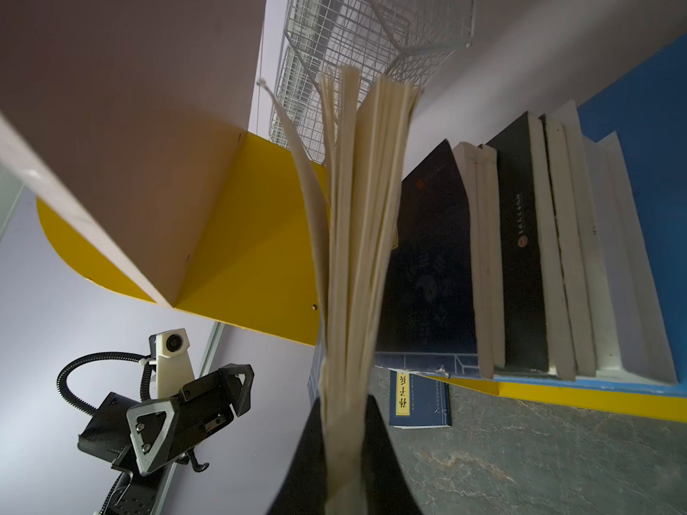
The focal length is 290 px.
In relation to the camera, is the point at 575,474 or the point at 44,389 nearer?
the point at 575,474

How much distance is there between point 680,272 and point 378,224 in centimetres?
17.9

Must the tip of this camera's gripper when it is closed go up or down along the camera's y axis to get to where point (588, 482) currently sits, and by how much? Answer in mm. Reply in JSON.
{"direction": "down", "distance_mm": 149}

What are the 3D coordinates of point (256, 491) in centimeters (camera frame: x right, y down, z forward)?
(-25.0, 62.4, 84.3)

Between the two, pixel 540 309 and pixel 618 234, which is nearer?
pixel 540 309

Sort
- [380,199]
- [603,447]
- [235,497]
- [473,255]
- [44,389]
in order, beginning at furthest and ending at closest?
[235,497]
[44,389]
[603,447]
[473,255]
[380,199]

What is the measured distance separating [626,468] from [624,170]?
0.241 meters

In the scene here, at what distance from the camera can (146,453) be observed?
314mm

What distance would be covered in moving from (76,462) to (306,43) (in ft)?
3.351

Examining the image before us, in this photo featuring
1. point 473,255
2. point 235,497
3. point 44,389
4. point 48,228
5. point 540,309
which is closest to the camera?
point 540,309

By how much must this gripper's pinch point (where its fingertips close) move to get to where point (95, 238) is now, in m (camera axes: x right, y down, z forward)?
(-0.092, -0.054, 0.013)

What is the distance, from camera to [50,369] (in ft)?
2.359

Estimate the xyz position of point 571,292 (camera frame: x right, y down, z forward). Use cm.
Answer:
(11.3, 1.6, 14.4)

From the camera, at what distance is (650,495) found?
239 millimetres

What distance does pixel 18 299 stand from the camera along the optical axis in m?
0.707

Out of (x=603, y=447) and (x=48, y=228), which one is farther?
(x=603, y=447)

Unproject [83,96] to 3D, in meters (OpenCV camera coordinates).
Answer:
(-0.063, -0.037, 0.068)

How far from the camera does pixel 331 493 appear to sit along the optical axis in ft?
0.218

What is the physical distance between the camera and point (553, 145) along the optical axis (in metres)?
0.175

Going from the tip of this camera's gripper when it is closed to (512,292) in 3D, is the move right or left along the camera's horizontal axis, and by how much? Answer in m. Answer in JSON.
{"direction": "right", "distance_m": 0.092}

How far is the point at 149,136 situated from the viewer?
10.8 cm

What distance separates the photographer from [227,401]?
41.0 centimetres

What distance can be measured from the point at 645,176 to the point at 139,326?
981mm

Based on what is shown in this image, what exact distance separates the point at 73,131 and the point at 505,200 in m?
0.197

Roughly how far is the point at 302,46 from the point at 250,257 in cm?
27.6

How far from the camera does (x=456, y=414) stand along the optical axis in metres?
0.441

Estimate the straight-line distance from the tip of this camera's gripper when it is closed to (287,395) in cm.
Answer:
87.7
